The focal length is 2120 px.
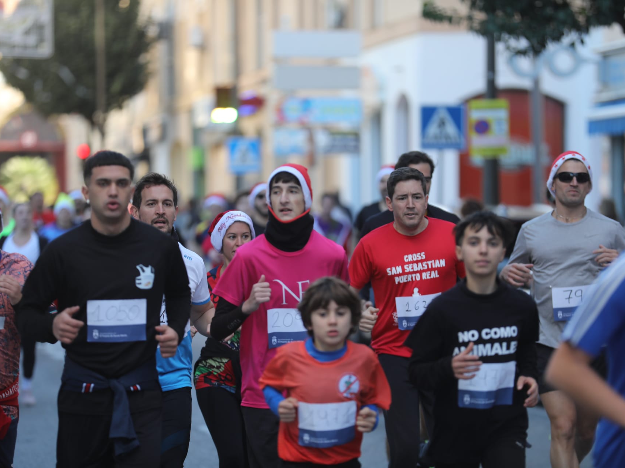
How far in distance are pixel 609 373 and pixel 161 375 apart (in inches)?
200

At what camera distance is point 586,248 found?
12.2 meters

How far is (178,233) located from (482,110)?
52.6 feet

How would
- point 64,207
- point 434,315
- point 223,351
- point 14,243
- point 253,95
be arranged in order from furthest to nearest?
point 253,95
point 64,207
point 14,243
point 223,351
point 434,315

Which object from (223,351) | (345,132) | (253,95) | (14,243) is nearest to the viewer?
(223,351)

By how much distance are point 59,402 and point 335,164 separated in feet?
166

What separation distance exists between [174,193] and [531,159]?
37271mm

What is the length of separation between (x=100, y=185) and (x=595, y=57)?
33670 mm

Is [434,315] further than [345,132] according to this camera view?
No

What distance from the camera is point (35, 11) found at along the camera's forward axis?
36.5 metres

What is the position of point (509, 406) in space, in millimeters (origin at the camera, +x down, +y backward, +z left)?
(761, -9375, -872)

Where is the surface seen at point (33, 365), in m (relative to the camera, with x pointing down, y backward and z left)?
(1.25, -20.24, 2.67)

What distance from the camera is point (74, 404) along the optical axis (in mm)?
9166

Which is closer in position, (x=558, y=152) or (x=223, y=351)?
(x=223, y=351)

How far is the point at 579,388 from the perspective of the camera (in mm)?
5904

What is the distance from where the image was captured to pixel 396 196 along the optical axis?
39.9ft

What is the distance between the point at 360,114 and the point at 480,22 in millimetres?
22531

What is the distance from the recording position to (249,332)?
10.6 m

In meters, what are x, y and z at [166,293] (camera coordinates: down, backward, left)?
(0.27, -9.65, 0.67)

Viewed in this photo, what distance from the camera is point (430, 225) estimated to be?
40.8 ft

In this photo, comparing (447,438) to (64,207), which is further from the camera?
(64,207)

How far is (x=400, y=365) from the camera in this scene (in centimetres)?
1210

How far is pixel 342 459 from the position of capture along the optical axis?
29.5 ft
